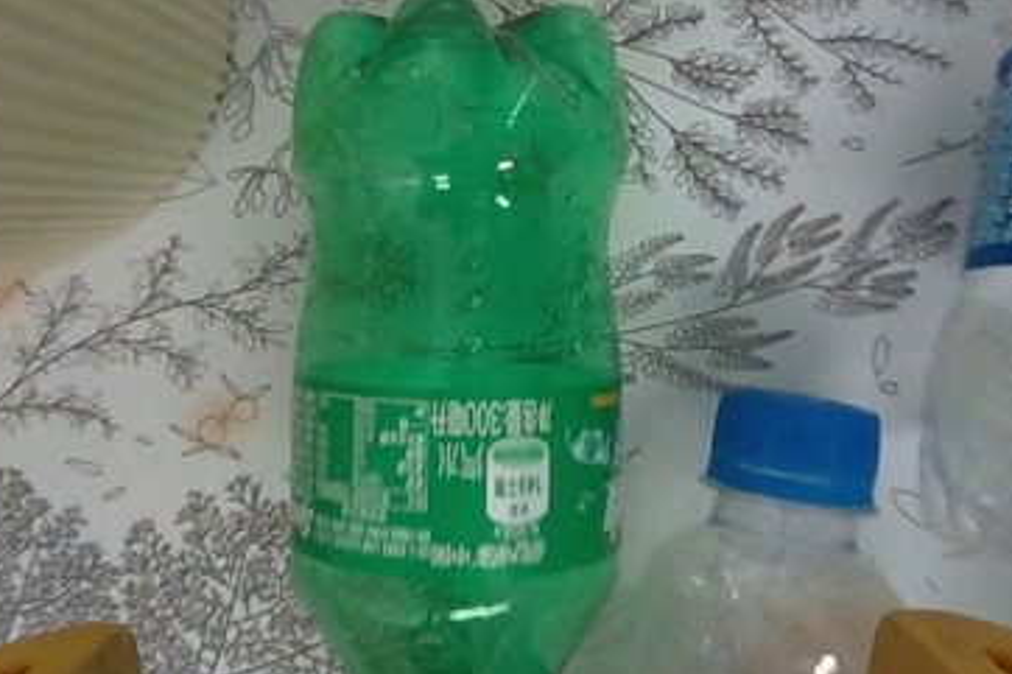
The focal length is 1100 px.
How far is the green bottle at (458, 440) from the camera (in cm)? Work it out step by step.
Physical size ≈ 5.7 cm
Edge pixels: (292, 440), (619, 440)
Size in the image = 619 - 292 = 327 px
Depth = focal length × physical size / size in the image = 1100 × 5.7 / 327 = 19.2 cm
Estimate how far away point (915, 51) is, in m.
0.224
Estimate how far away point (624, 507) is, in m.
0.234
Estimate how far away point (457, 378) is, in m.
0.179
